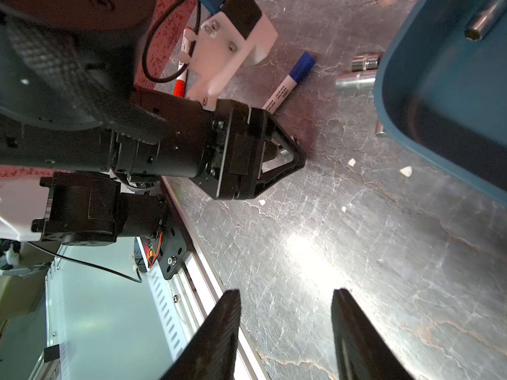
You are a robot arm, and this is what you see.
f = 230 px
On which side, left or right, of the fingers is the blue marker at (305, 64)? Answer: right
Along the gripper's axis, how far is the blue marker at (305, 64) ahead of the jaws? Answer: 23.2 centimeters
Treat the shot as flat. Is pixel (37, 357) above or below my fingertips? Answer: below
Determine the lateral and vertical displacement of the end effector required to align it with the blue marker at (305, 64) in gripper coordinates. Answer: 2.5 centimeters right, then 7.7 centimeters up
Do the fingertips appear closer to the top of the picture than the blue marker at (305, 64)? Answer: no
